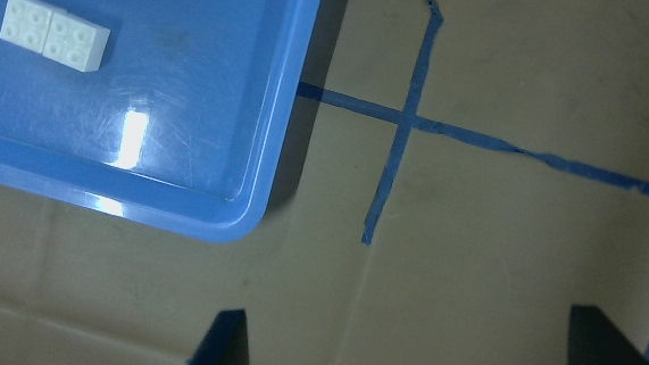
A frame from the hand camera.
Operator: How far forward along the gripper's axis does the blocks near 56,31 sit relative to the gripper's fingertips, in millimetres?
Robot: 218
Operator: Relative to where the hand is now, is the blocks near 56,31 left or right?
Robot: left
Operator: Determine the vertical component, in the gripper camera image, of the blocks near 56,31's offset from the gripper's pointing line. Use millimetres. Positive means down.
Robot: -107
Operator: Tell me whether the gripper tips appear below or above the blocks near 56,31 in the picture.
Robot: below
